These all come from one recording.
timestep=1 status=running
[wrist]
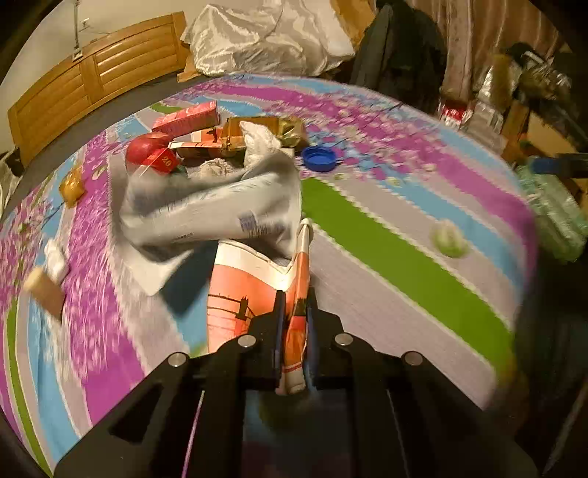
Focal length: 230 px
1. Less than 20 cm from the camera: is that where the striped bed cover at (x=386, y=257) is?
yep
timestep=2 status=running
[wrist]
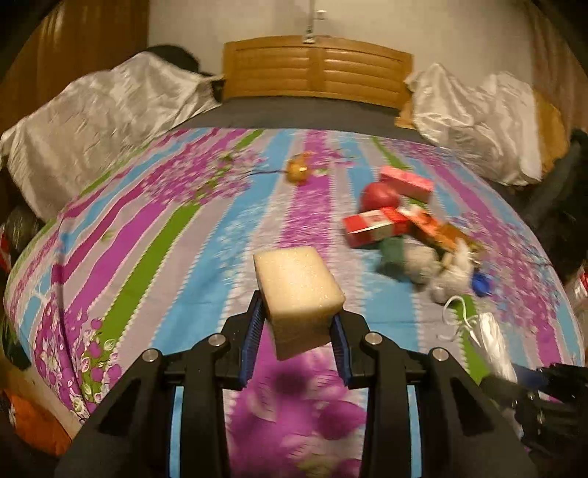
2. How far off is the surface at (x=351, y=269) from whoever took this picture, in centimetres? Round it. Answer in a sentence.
I'd estimate 29 cm.
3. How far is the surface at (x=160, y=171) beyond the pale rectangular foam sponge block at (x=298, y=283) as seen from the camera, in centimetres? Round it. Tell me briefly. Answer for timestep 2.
Estimated 44 cm.
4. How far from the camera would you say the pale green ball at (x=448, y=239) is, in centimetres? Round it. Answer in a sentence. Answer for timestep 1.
Its depth is about 17 cm.
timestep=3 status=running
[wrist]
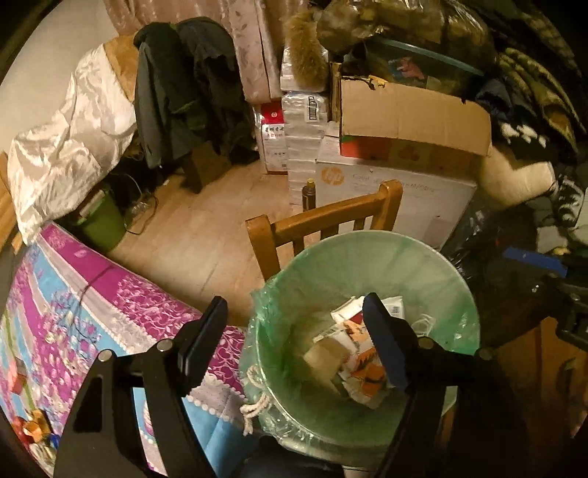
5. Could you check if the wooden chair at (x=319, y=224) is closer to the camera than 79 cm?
yep
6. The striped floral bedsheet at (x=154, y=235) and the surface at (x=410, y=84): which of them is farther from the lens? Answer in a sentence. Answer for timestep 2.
The surface at (x=410, y=84) sits farther back.
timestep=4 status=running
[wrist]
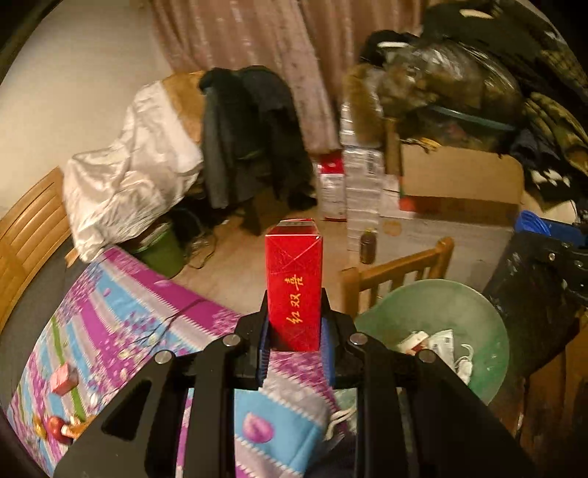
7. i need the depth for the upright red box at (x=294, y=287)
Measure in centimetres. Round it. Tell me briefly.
Maybe 9 cm.
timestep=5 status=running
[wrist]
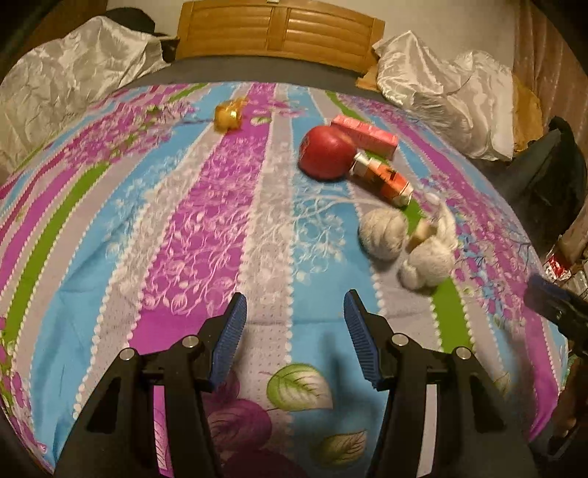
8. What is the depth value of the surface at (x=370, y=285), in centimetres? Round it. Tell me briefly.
About 19 cm from the camera.
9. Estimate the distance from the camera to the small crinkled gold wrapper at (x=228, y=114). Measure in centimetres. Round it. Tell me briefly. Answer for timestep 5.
33 cm.
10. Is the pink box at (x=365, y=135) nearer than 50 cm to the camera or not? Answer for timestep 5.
yep
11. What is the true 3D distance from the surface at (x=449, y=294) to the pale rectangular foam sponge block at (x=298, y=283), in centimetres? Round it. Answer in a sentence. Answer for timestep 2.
I get 25 cm.
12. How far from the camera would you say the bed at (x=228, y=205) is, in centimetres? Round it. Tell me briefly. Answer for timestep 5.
Depth: 22 cm.
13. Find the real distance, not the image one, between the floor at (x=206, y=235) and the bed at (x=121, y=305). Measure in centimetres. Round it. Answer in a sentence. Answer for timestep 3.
I'd say 82 cm.
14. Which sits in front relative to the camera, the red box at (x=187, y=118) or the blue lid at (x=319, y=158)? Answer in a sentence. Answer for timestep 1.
The blue lid is nearer the lens.
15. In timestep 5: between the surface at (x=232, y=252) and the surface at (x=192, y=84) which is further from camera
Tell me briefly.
the surface at (x=192, y=84)
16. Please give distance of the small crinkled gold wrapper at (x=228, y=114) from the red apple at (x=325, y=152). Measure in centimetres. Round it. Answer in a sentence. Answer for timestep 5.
It's about 20 cm.
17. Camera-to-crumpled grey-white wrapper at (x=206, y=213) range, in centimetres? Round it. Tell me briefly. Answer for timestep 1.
Approximately 12 cm.
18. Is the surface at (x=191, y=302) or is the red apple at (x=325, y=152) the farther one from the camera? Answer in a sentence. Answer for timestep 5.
The red apple at (x=325, y=152) sits farther back.
